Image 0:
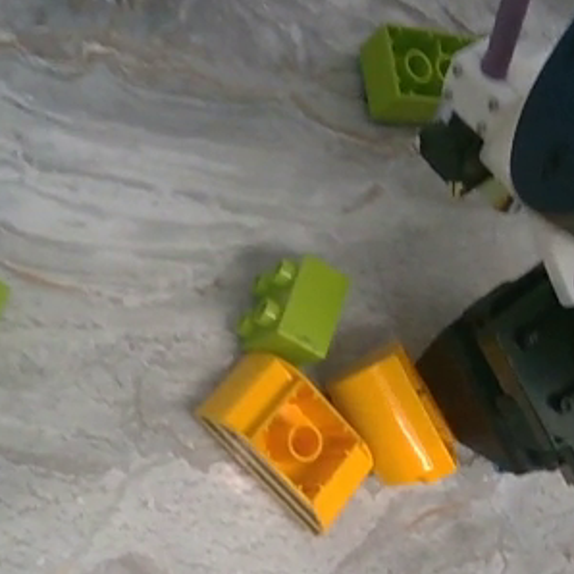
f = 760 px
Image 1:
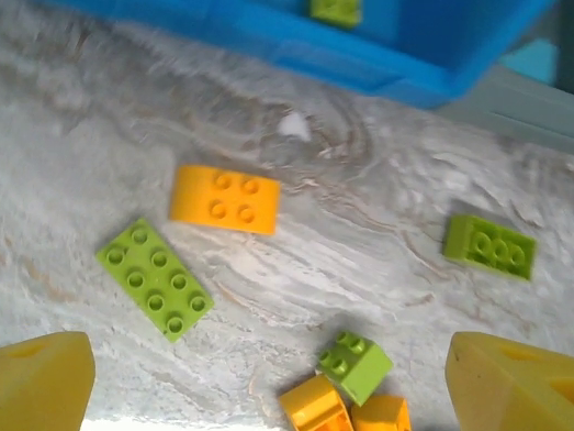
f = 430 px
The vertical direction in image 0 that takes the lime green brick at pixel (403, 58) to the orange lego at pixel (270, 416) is down.
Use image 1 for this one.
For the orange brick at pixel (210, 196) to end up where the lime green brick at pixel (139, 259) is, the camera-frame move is 3.7cm to the left, 3.4cm down and 0.6cm back.
